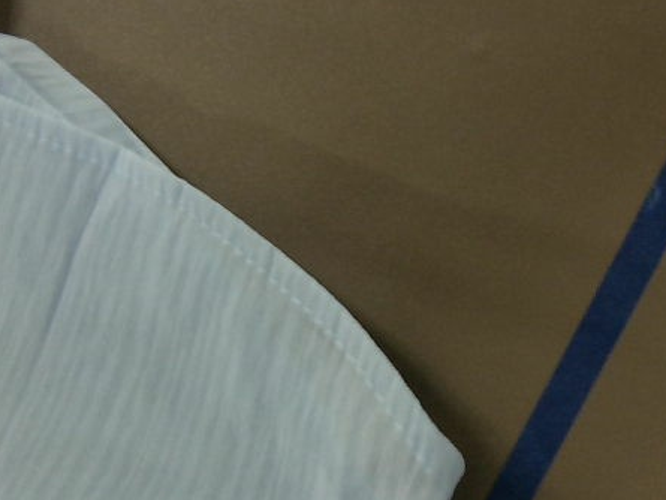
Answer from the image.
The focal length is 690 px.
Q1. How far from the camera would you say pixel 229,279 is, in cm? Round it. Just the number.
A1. 18

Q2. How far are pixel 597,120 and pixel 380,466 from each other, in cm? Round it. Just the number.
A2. 10

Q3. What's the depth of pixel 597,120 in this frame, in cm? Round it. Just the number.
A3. 17

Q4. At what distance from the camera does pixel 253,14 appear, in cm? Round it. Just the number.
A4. 19

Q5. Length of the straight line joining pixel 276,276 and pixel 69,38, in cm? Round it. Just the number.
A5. 9

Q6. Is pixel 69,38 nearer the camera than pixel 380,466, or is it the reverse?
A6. pixel 380,466

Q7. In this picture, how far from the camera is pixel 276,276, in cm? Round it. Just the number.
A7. 18

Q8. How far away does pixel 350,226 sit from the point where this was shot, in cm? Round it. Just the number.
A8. 18

